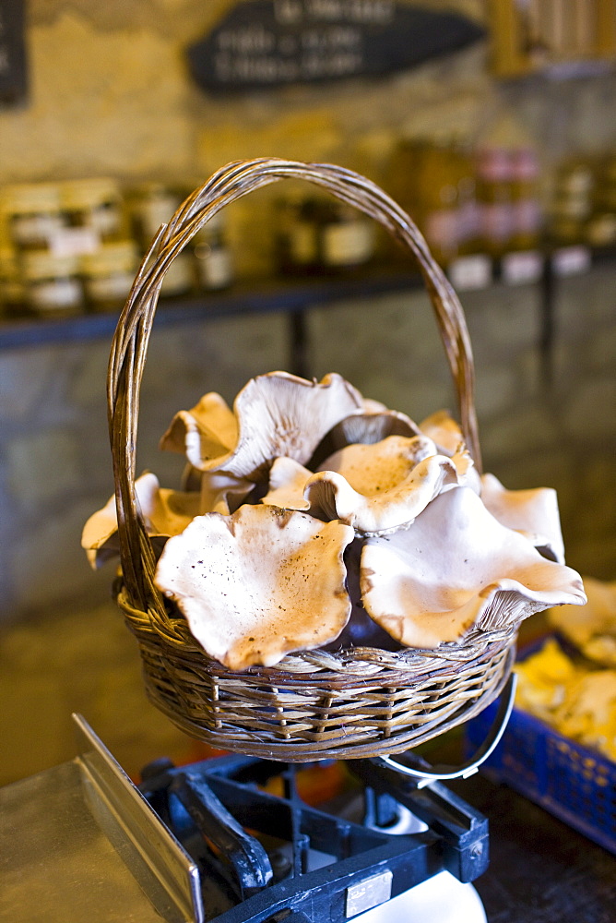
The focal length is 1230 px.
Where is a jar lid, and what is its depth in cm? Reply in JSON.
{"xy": [88, 192], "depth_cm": 147.2}
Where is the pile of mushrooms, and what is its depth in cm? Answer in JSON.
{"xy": [337, 527], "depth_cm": 74.2}
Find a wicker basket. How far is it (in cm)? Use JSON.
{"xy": [302, 680], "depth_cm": 71.1}
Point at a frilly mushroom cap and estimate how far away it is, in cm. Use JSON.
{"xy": [458, 575], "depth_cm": 76.2}
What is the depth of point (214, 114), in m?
1.724
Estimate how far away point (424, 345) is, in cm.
208.6
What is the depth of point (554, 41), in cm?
196.0
